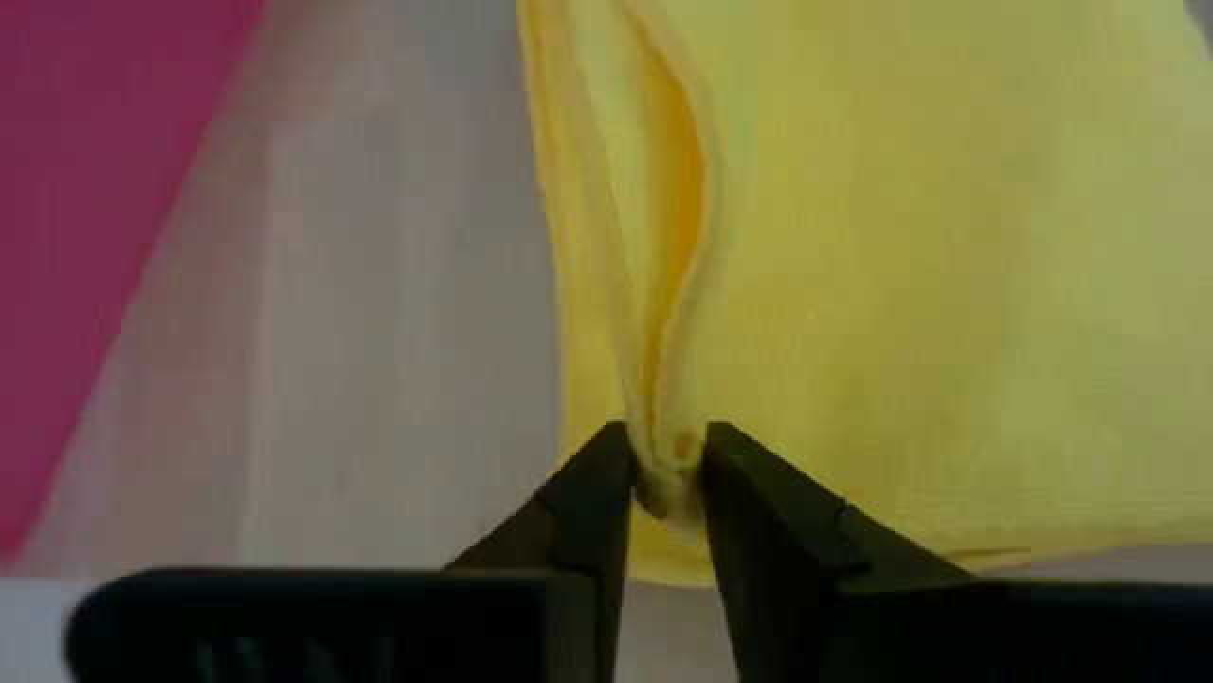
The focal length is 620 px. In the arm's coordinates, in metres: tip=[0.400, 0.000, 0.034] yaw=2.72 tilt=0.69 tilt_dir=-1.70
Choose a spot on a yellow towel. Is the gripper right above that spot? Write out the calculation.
Yellow towel: pixel (878, 188)
Where the gripper would land: (668, 455)
Gap right in the picture ≈ 0.048 m
Gap up in the picture ≈ 0.066 m
Picture right, in the arm's axes = (cos(yaw), sin(yaw)) = (cos(2.72), sin(2.72)) = (-0.912, 0.409)
Picture up, in the arm's axes = (-sin(yaw), cos(yaw)) = (-0.409, -0.912)
Move = gap right × picture right + gap up × picture up = 0.048 × (-0.912, 0.409) + 0.066 × (-0.409, -0.912) = (-0.071, -0.041) m
Target = tip + move = (0.400, 0.000) + (-0.071, -0.041) = (0.329, -0.041) m
Distance to move = √((-0.071)² + (-0.041)²) = 0.082 m
Lined up (within 0.02 m)? 0.082 ≥ 0.02, so no
